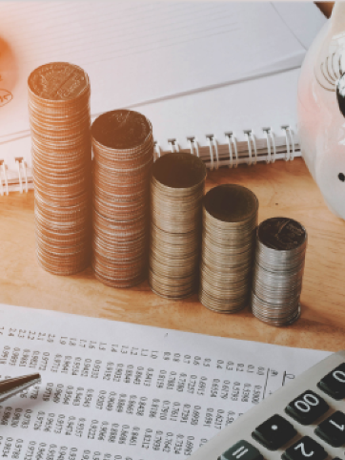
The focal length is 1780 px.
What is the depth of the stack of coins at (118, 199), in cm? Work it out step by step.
Edge pixels: (121, 109), (121, 288)
Real size ~ 7.0 cm
Apparent size = 288 - 109 = 179 px
Distance from the camera = focal length * real size / apparent size = 1780 * 7.0 / 179 = 69.6 cm
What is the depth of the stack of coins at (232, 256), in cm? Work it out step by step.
Edge pixels: (231, 184), (226, 312)
Real size ~ 5.0 cm
Apparent size = sqrt((231 - 226)**2 + (312 - 184)**2) = 128 px
Distance from the camera = focal length * real size / apparent size = 1780 * 5.0 / 128 = 69.5 cm
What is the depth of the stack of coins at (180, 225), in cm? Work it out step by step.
Edge pixels: (179, 152), (175, 298)
Real size ~ 5.8 cm
Apparent size = sqrt((179 - 175)**2 + (298 - 152)**2) = 146 px
Distance from the camera = focal length * real size / apparent size = 1780 * 5.8 / 146 = 70.7 cm
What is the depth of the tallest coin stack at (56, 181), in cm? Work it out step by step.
Edge pixels: (57, 61), (65, 275)
Real size ~ 8.5 cm
Apparent size = sqrt((65 - 57)**2 + (275 - 61)**2) = 214 px
Distance from the camera = focal length * real size / apparent size = 1780 * 8.5 / 214 = 70.7 cm
